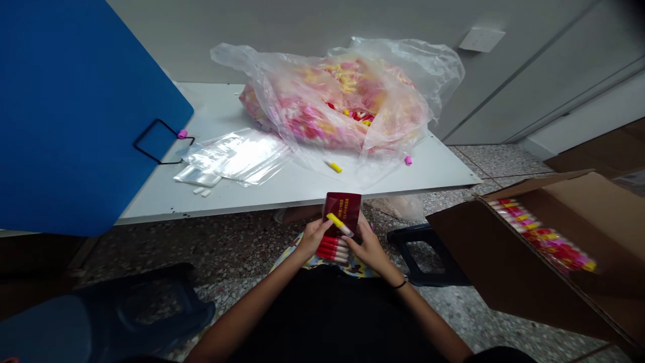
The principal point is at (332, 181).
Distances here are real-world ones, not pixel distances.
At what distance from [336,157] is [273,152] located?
0.197m

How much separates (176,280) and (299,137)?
102.1 centimetres

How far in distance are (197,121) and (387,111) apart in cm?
67.7

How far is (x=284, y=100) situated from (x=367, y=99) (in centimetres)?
28.3

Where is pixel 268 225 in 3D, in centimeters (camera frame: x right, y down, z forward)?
(-39.4, 36.2, 97.6)

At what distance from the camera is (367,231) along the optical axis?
0.335 metres

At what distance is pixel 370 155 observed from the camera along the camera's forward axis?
0.497 m

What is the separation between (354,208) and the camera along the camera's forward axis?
344 millimetres

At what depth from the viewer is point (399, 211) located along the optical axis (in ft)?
3.559

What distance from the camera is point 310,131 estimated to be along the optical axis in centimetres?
49.6

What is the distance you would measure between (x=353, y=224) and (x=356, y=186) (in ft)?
0.493

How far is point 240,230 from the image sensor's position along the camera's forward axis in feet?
3.087

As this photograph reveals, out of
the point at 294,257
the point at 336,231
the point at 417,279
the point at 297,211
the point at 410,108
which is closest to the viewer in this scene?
the point at 294,257

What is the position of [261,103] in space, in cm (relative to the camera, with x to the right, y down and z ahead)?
(-20.4, -29.4, 45.5)

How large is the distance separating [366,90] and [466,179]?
1.762 feet

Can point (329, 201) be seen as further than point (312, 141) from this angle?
No

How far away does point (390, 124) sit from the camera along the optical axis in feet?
1.676

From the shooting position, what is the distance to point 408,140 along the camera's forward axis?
498mm

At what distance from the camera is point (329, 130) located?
1.607 feet

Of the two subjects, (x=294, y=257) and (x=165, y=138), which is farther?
(x=165, y=138)

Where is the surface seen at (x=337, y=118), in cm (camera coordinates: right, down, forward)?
(1.5, -24.4, 47.2)

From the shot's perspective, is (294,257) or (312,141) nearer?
(294,257)

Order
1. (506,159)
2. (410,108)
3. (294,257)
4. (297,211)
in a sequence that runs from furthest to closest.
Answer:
(506,159)
(297,211)
(410,108)
(294,257)
